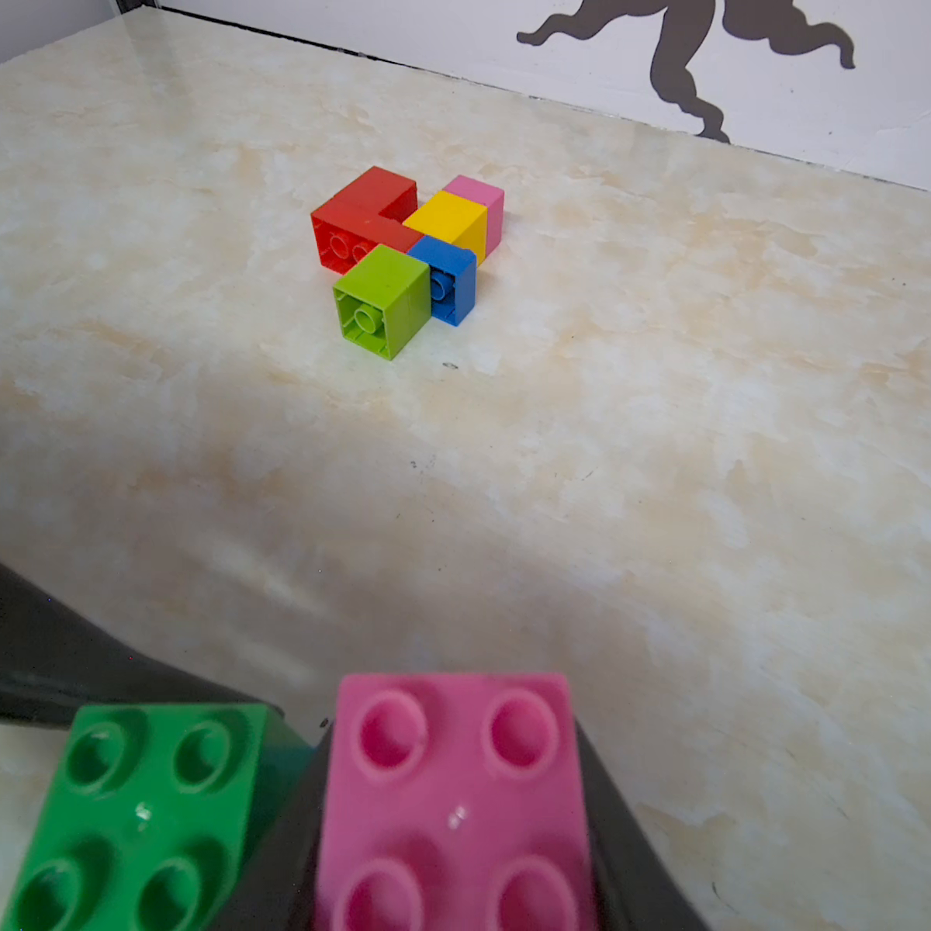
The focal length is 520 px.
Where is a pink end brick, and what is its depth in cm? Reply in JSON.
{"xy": [455, 819], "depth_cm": 6.2}
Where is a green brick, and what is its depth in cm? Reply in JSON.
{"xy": [383, 299], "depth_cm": 24.6}
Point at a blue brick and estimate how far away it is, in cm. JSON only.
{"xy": [451, 260], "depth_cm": 26.3}
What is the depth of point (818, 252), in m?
0.317
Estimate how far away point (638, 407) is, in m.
0.250
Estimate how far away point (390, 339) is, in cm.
25.8
